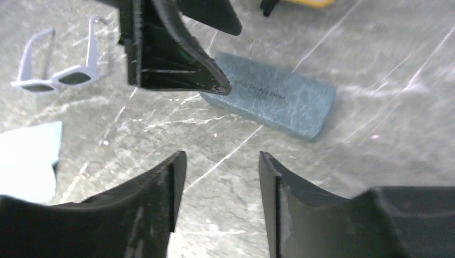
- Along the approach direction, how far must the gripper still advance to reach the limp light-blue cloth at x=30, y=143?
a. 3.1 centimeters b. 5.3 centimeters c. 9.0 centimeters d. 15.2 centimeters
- d.
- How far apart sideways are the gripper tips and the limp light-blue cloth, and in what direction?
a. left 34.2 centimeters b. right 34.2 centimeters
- a.
